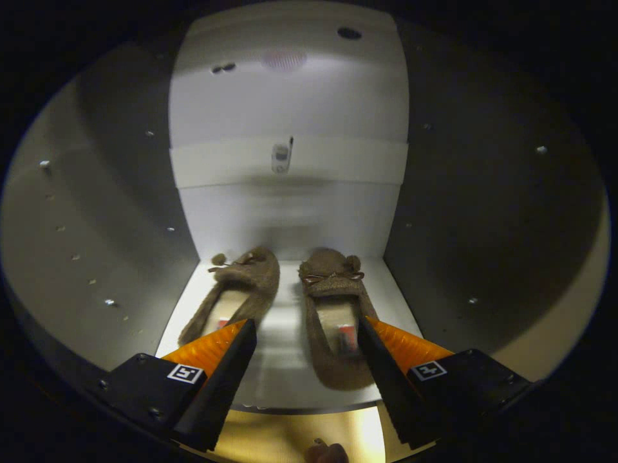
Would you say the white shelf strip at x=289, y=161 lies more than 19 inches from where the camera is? No
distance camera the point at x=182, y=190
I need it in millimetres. 271 millimetres
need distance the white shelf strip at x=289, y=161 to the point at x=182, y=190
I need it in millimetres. 167 millimetres
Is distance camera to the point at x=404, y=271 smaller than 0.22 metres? No
